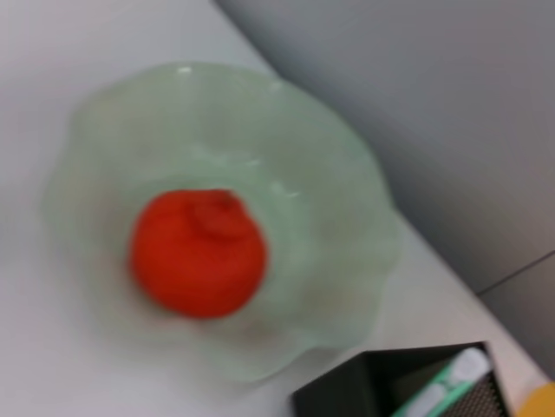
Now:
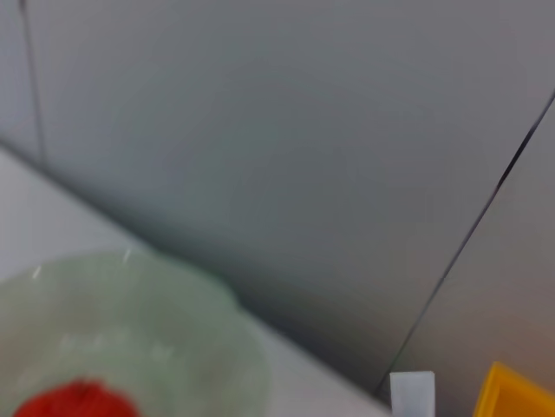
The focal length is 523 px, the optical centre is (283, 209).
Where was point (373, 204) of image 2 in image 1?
out of view
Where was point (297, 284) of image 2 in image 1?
[439, 170]
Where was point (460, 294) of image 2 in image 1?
out of view
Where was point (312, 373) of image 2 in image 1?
[424, 264]
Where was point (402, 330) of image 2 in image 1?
[540, 254]
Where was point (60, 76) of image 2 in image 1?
out of view
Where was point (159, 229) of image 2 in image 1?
[311, 66]
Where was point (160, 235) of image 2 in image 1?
[309, 73]
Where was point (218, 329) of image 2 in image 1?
[355, 189]
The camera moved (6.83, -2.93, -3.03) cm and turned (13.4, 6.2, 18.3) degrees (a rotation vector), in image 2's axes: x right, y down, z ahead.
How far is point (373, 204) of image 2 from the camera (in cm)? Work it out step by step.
Match in image 1: out of view, so can't triangulate
Estimated depth ≈ 37.8 cm
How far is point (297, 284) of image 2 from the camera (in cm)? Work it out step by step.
Match in image 1: (439, 170)
Lens distortion: small
Corrected for the turn = (439, 170) rotated by (-13.4, -6.2, -18.3) degrees = (379, 253)
Shift in x = 379 - 297 = 82 px
Pixels from centre = 379 - 283 = 96 px
Depth = (focal length · move right - pixels from centre · move ahead) / shift = (523 · 6.83 - 96 · (-3.03)) / 82 = (3572.09 - (-290.88)) / 82 = 3862.97 / 82 = 47.1 cm
